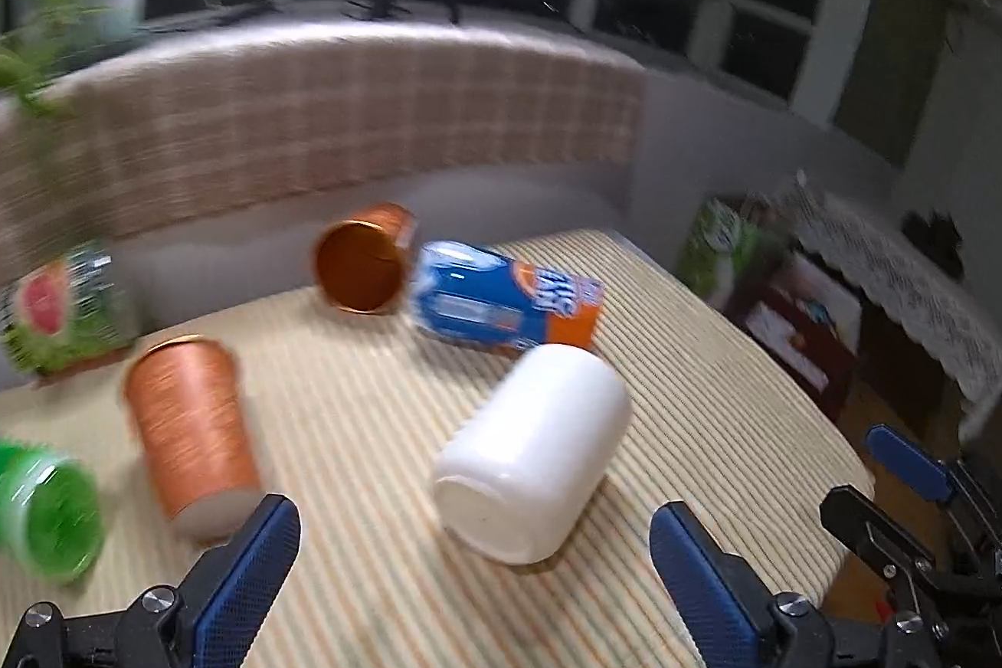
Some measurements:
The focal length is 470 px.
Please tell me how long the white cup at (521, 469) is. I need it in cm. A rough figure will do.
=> approx. 11 cm
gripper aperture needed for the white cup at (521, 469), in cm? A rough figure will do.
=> approx. 6 cm
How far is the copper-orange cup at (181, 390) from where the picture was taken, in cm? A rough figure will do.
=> approx. 19 cm
